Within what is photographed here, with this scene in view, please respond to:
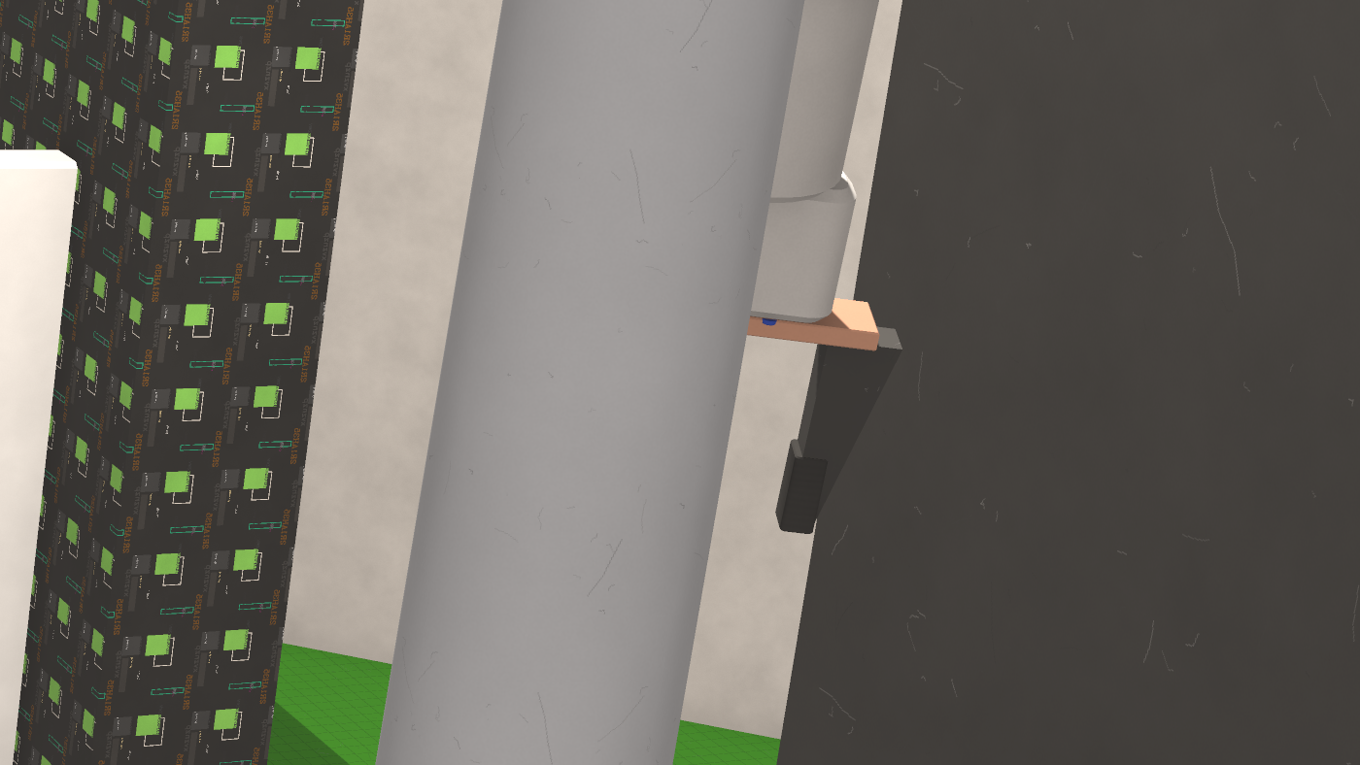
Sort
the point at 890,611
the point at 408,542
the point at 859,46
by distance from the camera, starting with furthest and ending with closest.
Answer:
the point at 408,542 > the point at 890,611 > the point at 859,46

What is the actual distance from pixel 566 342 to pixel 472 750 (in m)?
0.097

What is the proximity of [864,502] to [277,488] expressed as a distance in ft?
4.377

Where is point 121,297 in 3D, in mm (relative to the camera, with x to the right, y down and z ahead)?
(-386, -59, 2799)

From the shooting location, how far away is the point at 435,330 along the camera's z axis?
13.828ft

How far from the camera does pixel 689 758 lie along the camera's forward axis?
13.713 feet

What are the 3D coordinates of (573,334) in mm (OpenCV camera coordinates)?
(-24, -11, 919)

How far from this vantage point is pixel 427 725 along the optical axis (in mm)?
935

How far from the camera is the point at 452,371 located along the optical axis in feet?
3.083

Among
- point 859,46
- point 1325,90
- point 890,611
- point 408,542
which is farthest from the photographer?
point 408,542

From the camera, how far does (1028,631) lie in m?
1.500

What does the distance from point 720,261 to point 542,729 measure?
0.376 ft

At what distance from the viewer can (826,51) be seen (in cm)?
113.6

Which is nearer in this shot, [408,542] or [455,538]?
[455,538]

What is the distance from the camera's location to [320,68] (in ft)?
9.131

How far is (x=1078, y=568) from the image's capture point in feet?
4.833

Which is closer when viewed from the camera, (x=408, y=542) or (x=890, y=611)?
(x=890, y=611)

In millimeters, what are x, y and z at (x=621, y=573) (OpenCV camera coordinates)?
(-13, 44, 926)

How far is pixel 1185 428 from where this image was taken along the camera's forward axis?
1.420 meters

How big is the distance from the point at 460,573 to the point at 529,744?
0.042 meters

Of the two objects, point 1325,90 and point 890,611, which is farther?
point 890,611

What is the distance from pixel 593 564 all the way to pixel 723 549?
10.852 feet

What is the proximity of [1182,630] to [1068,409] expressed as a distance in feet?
0.328
